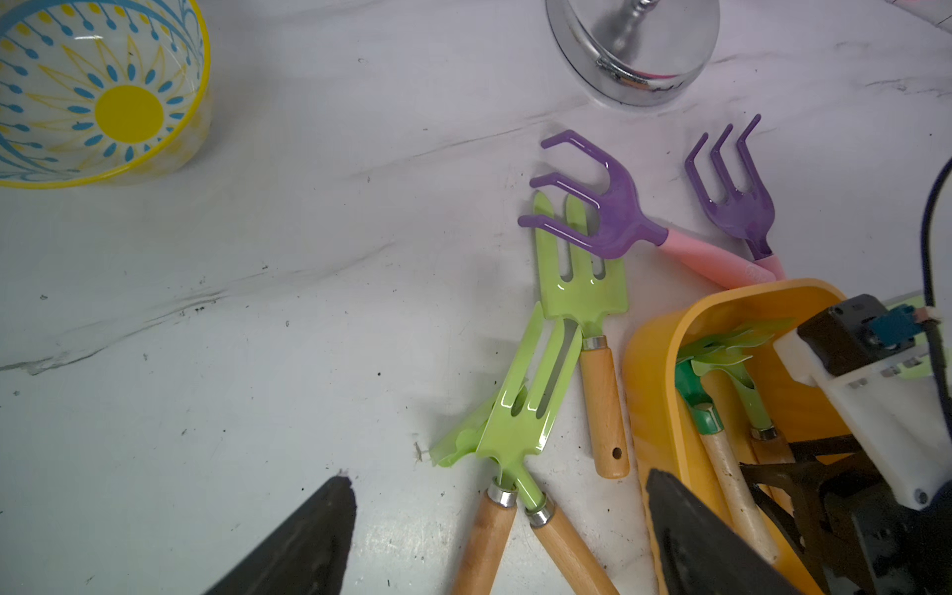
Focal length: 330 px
**Question:** Is the patterned bowl @ (104, 104) sitting left or right of the fingertips?
(1) left (2) right
**Answer:** 1

**Question:** On the wrist camera, does the arm need to shift up or down to be pointed dead at the patterned bowl @ (104, 104)?
(1) down (2) up
**Answer:** 2

**Question:** How far forward until the jaws are level with the patterned bowl @ (104, 104)?
(1) 4.6 centimetres (2) 8.2 centimetres (3) 25.7 centimetres (4) 14.5 centimetres
**Answer:** 4

